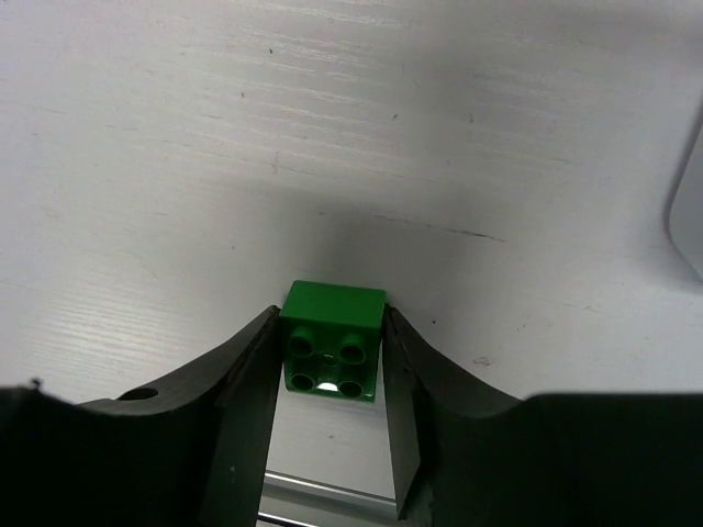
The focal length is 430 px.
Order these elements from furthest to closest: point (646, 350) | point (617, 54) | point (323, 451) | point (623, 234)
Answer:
1. point (323, 451)
2. point (646, 350)
3. point (623, 234)
4. point (617, 54)

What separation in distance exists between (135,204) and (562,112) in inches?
5.03

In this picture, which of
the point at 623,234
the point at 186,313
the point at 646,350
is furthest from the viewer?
the point at 186,313

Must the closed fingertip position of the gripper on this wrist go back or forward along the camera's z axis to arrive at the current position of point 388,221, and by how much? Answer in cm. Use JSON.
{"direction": "back", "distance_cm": 2.1}

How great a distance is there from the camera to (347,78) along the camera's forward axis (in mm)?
107

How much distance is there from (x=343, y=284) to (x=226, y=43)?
0.077 m

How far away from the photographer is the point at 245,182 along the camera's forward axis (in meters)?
0.128

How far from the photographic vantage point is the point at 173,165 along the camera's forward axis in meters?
0.129

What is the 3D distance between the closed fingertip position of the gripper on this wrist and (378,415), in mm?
56

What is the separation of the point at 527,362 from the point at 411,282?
0.053m

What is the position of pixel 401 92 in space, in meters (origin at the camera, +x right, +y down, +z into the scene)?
(0.012, -0.044, 0.107)

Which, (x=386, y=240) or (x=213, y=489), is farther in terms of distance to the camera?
(x=386, y=240)

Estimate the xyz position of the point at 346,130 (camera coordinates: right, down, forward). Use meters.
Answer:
(-0.001, -0.037, 0.115)

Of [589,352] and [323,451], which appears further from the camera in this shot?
[323,451]

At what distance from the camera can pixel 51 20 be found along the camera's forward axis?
11.0 cm

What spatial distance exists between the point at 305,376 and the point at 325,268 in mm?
35

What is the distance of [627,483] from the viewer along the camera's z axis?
3.0 cm

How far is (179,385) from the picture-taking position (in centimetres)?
8.1

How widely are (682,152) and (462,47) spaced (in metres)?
0.060

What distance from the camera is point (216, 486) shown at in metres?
0.068

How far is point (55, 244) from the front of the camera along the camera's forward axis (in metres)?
0.154

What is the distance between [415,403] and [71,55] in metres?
0.125

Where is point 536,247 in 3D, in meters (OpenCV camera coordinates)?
(0.054, -0.007, 0.125)

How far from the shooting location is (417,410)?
2.58 inches

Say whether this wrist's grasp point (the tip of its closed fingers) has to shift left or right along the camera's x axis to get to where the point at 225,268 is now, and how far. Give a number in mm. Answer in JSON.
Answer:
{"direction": "left", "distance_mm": 37}

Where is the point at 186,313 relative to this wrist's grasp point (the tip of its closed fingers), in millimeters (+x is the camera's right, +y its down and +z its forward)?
(-57, 0, 14)

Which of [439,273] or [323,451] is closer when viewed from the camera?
[439,273]
